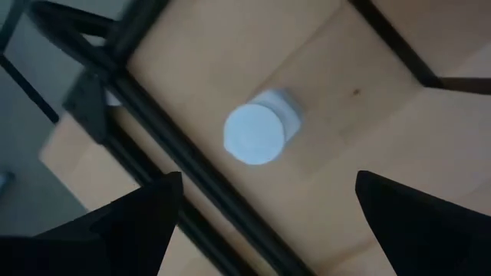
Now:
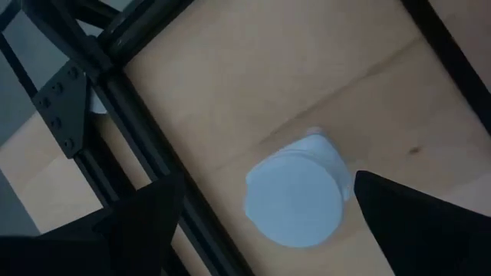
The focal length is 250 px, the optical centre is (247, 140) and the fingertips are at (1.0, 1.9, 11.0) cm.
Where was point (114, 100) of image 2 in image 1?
[123, 92]
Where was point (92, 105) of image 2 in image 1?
[107, 100]
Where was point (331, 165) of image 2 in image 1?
[279, 108]
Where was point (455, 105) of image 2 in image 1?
[381, 53]
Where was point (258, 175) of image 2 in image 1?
[230, 122]
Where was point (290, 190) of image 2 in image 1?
[252, 128]
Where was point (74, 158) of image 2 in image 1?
[103, 144]
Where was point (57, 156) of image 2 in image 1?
[89, 145]
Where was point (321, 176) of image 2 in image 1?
[268, 115]
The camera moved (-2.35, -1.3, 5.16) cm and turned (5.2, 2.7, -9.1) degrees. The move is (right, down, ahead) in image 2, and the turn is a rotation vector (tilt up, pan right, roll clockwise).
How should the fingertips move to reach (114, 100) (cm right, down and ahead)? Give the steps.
In image 1: (123, 92)
Lens distortion: small
Corrected for the turn = (123, 92) rotated by (-5.2, -2.7, 9.1) degrees = (118, 94)
Parallax in y = 94 - 100 = -6 px, too small to triangulate
Estimated depth: about 18.9 cm
Right of the camera: about -10.2 cm
Down from the camera: about -3.1 cm
Offset = (right, down, depth) - fingertips = (-10.2, -3.1, 18.9) - (1.0, 1.9, 11.0) = (-11.2, -5.0, 7.9) cm
Between the fingers? no
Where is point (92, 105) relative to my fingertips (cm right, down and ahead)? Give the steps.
In image 1: (107, 100)
Lens distortion: small
Corrected for the turn = (107, 100) rotated by (-5.2, -2.7, 9.1) degrees = (100, 99)
Parallax in x = 100 - 92 = 8 px, too small to triangulate
Estimated depth: about 19.7 cm
Right of the camera: about -12.4 cm
Down from the camera: about -2.8 cm
Offset = (right, down, depth) - fingertips = (-12.4, -2.8, 19.7) - (1.0, 1.9, 11.0) = (-13.4, -4.7, 8.7) cm
Between the fingers? no
